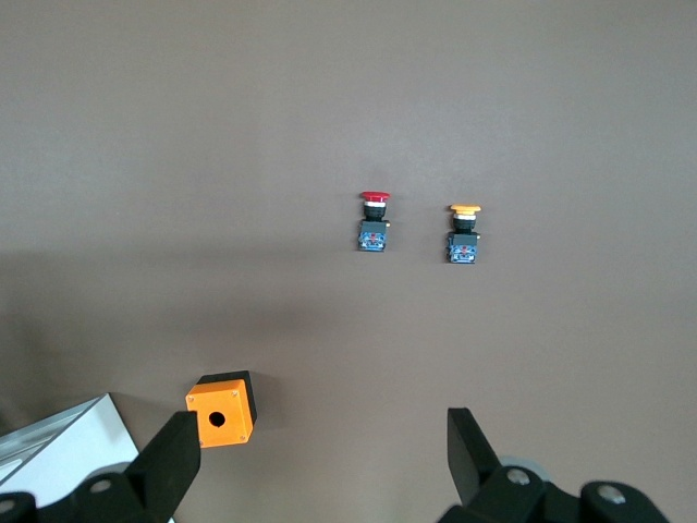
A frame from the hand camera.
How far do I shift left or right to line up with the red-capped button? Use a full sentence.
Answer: In the left-right direction, the red-capped button is displaced from the claw by 5.0 cm right.
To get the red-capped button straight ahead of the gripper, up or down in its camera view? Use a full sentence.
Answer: Pointing the TCP at the red-capped button means moving it in the image up.
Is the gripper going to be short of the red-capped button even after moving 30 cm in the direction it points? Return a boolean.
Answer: true
